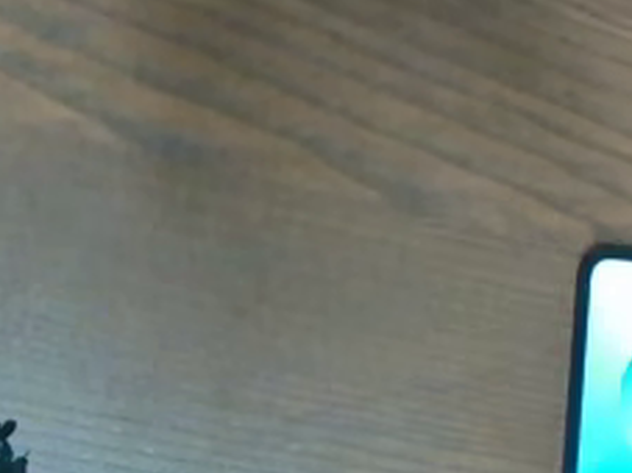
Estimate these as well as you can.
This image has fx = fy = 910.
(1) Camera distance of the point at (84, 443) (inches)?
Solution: Looks like 11.4 in.
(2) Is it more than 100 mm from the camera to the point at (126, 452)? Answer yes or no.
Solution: yes
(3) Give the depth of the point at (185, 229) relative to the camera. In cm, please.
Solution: It's 29.8 cm away.
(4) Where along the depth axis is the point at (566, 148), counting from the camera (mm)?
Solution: The depth is 325 mm.
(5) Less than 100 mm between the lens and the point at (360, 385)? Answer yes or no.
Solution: no
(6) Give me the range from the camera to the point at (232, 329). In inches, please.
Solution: Close to 11.8 in.
